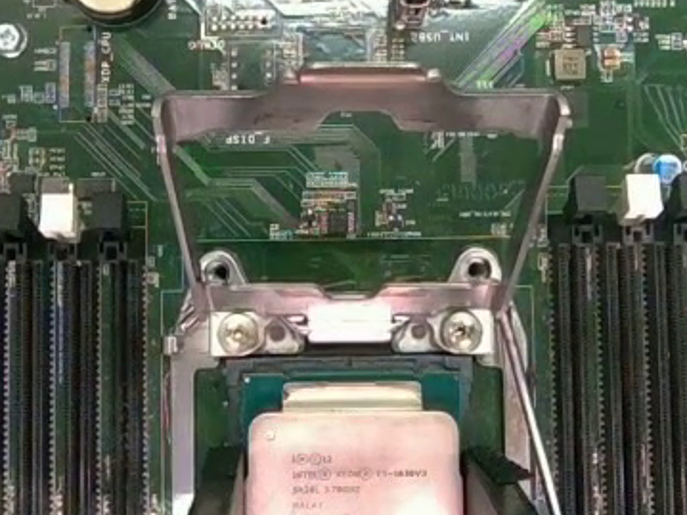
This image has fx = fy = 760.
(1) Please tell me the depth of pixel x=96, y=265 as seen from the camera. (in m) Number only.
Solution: 0.161
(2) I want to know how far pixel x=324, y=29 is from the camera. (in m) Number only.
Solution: 0.164
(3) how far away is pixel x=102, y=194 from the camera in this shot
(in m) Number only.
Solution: 0.148
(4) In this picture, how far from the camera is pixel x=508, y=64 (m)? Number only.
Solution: 0.166
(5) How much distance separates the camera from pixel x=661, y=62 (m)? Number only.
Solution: 0.166
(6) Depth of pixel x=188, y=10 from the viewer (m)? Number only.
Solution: 0.163
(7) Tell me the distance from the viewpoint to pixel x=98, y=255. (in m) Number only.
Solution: 0.158
